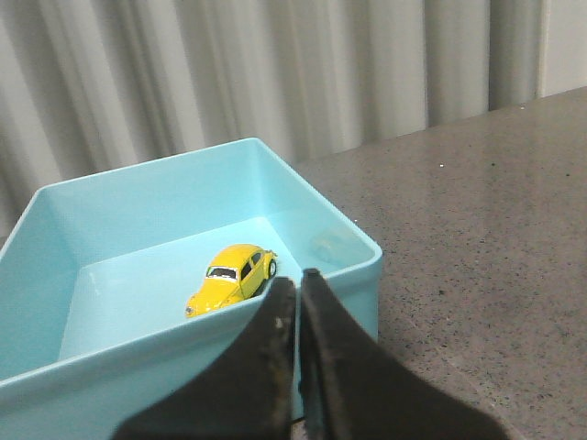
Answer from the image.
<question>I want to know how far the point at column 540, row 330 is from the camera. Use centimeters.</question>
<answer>approximately 33.5 centimeters</answer>
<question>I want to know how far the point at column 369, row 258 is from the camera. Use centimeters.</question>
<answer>approximately 27.7 centimeters</answer>
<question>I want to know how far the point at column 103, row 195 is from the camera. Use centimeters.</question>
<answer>approximately 49.0 centimeters</answer>
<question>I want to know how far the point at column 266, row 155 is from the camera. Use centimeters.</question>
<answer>approximately 48.5 centimeters</answer>
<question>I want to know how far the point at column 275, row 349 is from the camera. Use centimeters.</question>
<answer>approximately 7.6 centimeters</answer>
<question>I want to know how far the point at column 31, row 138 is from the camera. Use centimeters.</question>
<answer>approximately 61.9 centimeters</answer>
